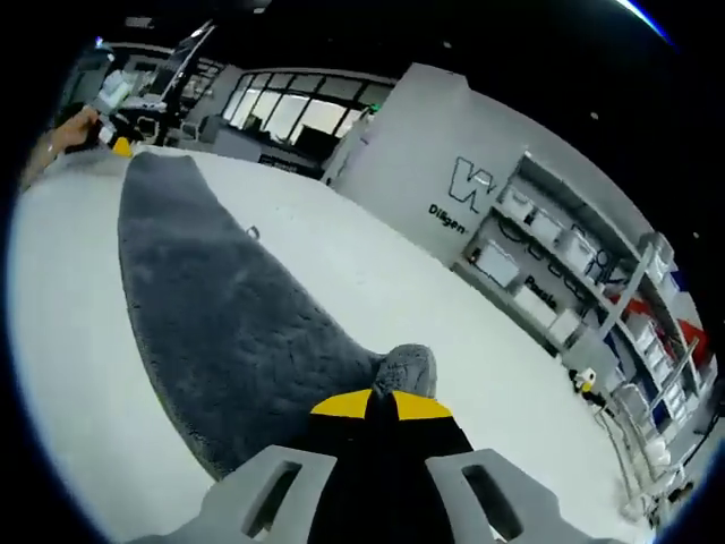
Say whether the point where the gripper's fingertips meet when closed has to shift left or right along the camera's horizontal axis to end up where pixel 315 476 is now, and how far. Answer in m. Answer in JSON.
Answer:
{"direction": "left", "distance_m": 0.029}

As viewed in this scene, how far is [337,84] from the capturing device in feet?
10.255

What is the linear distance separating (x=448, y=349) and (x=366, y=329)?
0.141 metres

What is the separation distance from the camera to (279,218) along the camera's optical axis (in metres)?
0.411

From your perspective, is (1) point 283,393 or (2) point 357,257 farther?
(2) point 357,257

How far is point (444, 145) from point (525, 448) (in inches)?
107.92

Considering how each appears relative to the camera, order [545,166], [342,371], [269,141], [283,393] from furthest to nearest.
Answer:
[269,141] > [545,166] > [342,371] > [283,393]

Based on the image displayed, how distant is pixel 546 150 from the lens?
1822mm

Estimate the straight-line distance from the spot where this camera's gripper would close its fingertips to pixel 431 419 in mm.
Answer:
48

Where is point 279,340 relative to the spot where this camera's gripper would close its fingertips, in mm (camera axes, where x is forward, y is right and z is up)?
(46, -87, 10)

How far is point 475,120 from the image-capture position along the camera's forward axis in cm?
206.7

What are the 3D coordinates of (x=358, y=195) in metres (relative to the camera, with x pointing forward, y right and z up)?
(2.668, -0.204, 1.016)

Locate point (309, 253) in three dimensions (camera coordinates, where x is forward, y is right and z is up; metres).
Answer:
(0.358, -0.102, 0.045)

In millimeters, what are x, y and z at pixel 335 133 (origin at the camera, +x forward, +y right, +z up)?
(3313, -651, 2426)

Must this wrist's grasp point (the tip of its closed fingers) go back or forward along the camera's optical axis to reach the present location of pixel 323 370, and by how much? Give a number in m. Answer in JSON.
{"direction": "forward", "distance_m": 0.046}

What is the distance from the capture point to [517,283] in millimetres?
2147

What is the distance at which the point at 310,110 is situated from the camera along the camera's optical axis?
11.233 ft

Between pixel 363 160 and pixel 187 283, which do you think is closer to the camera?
pixel 187 283

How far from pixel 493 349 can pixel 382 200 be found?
2.439 m

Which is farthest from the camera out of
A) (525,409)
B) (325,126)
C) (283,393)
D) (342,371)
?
(325,126)

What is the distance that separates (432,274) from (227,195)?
53.9 cm

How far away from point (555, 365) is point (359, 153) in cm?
273.2

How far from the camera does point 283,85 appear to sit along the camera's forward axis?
356.7 cm

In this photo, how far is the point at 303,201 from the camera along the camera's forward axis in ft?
2.010

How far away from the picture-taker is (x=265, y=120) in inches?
152.42

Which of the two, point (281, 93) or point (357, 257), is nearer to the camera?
point (357, 257)

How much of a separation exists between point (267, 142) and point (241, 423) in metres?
2.527
